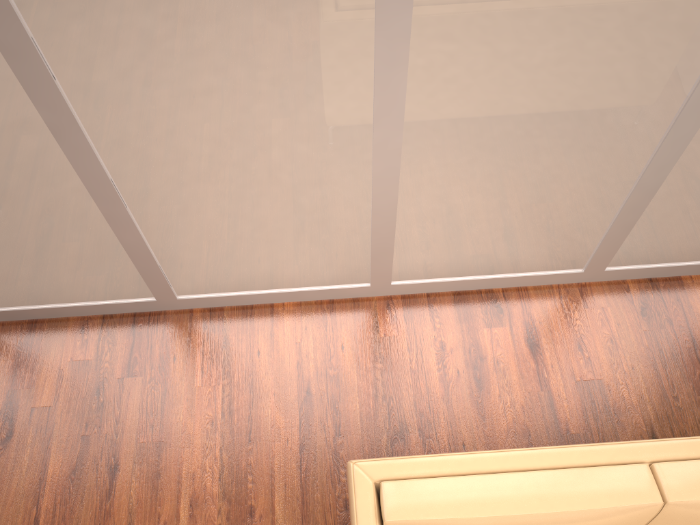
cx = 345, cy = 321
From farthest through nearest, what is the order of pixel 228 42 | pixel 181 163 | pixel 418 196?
pixel 418 196, pixel 181 163, pixel 228 42

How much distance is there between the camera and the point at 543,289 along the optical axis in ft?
9.78

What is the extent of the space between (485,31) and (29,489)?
8.21ft

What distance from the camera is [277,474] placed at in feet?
8.53

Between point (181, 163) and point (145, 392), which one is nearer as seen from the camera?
point (181, 163)

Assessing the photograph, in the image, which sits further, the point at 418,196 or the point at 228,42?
the point at 418,196

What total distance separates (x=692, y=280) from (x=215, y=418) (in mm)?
2399

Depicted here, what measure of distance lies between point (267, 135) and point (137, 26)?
0.51 metres

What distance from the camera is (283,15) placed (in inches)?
63.0

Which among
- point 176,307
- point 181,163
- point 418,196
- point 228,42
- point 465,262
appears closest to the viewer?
point 228,42

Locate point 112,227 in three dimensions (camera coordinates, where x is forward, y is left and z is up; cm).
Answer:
(235, 91, 37)

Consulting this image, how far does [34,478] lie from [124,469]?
1.28 feet

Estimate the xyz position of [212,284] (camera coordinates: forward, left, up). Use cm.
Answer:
(278, 61, 17)

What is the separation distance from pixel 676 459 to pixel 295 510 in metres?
1.45

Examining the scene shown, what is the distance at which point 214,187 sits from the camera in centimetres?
219

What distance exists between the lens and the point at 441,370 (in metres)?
2.80

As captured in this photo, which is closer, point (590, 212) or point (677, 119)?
point (677, 119)

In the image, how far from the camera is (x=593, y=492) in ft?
5.65

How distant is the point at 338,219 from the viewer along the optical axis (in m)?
2.41

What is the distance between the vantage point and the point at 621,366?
2783 mm

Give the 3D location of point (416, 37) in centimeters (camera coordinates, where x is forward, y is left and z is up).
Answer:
(169, -20, 79)

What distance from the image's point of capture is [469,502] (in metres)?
1.72

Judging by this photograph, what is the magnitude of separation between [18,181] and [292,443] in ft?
4.85
